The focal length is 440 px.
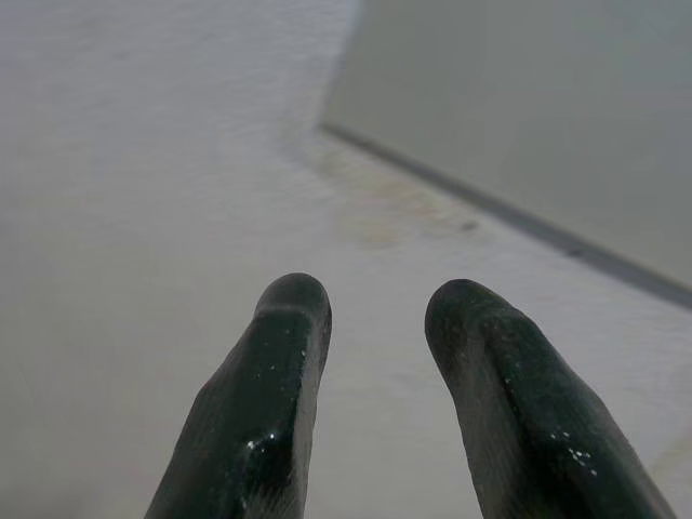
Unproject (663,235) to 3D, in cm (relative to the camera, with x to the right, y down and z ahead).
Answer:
(13.2, -1.1, 18.9)

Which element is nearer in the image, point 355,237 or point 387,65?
point 387,65

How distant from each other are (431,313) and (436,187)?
116 millimetres

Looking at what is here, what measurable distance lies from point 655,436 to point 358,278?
178 mm

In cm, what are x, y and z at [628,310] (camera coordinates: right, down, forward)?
(12.9, 2.4, 20.8)

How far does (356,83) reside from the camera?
0.192m

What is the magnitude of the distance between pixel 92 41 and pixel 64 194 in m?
0.092

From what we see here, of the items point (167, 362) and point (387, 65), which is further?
point (167, 362)

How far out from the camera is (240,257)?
0.816 feet

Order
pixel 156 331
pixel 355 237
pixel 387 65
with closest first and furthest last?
1. pixel 387 65
2. pixel 355 237
3. pixel 156 331

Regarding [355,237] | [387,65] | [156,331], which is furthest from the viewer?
[156,331]

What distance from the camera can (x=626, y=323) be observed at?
0.211 meters

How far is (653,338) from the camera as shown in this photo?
21.2 cm

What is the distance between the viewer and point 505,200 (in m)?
0.199

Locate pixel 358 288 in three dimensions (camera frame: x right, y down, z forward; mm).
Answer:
(2, 15, 239)

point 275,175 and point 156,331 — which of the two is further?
point 156,331

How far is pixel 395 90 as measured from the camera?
0.189m

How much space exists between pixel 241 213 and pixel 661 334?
21.6cm

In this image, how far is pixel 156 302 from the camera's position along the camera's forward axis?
280 mm

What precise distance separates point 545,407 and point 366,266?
0.174 meters

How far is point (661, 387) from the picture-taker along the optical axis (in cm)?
22.2

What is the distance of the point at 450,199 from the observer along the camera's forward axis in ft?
0.673

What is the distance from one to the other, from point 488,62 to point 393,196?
0.228ft
